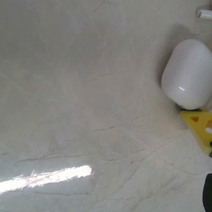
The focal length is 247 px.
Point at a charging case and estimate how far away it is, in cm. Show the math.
Pixel: (193, 74)
Endpoints: (175, 102), (210, 50)
Size in the image = sqrt((210 - 175)^2 + (102 - 50)^2) = 63 px
True size: about 4.3 cm
Distance from the camera = focal length * true size / size in the image = 247 * 4.3 / 63 = 16.9 cm
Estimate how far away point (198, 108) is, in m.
0.18
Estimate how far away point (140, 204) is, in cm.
18.9
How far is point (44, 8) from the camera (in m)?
0.12
